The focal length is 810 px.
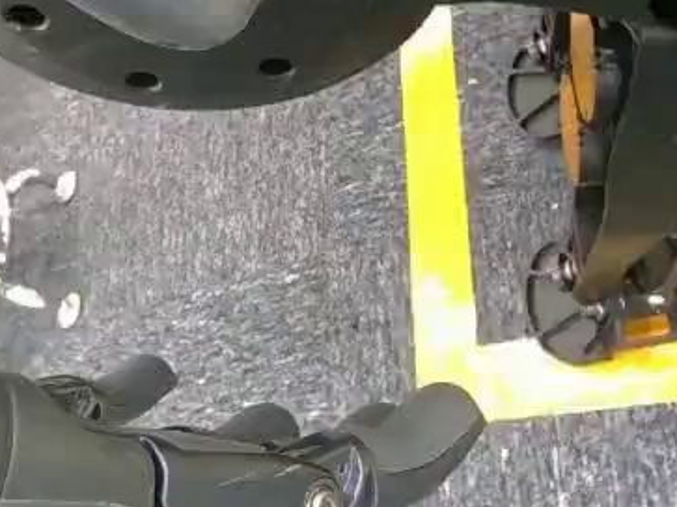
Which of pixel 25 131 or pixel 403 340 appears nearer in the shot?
pixel 403 340

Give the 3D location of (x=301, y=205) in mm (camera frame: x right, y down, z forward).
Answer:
(-43, -53, 881)

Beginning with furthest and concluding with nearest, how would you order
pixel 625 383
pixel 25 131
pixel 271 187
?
1. pixel 25 131
2. pixel 271 187
3. pixel 625 383

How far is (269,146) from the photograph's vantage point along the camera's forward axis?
3.065 feet

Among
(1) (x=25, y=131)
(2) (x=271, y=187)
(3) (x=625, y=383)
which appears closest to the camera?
(3) (x=625, y=383)

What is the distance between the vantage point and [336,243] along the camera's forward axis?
33.09 inches

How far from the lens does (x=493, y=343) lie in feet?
2.340

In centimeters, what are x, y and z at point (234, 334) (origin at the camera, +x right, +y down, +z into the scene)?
(-11.7, 8.8, 88.9)

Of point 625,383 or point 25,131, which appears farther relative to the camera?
point 25,131

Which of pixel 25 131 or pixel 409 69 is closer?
pixel 409 69

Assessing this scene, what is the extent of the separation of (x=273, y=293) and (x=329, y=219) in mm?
101

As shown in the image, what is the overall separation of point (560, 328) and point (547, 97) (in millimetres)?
215

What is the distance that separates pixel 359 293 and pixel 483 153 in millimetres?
181

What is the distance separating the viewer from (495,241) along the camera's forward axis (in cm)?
73.7

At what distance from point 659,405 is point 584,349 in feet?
0.209

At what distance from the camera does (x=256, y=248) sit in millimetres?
903

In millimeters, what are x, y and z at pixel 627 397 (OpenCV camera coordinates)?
(215, 108, 638)

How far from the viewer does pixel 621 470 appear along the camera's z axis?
627 millimetres

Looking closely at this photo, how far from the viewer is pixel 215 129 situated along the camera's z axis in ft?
3.275

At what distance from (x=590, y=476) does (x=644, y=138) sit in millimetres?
355

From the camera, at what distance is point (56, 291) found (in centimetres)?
110.1

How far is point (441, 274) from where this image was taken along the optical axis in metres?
0.760

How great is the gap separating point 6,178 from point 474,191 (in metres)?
0.839
